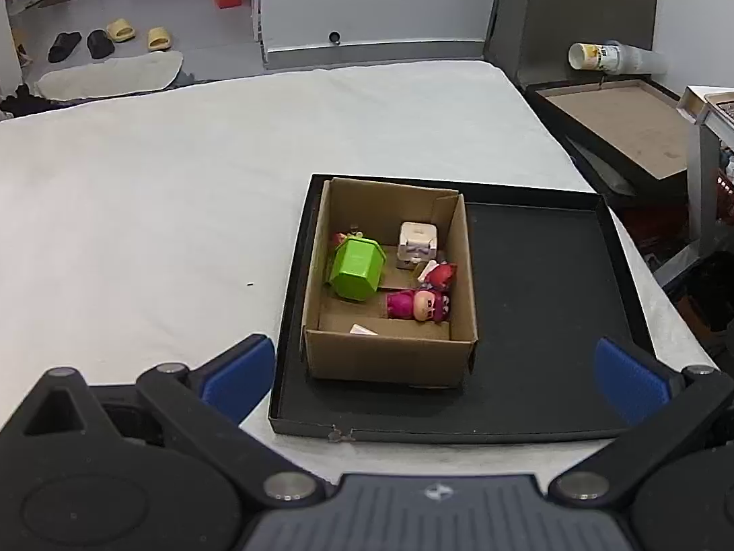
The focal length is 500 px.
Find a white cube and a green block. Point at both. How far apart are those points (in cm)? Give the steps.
White cube: at (416, 244), depth ≈ 56.2 cm
Green block: at (356, 269), depth ≈ 51.5 cm
Difference in the image plane ≈ 6.6 cm
Depth difference = 56.2 − 51.5 = 4.7 cm
Total distance = √(difference in the image plane² + depth difference²) = √(6.6² + 4.7²) = 8.1 cm
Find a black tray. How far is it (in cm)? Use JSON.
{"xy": [551, 308], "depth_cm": 58.9}
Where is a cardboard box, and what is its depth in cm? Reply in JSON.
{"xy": [388, 355], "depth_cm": 43.7}
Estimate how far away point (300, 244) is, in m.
0.590
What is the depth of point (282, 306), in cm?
53.7
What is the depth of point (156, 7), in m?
2.147
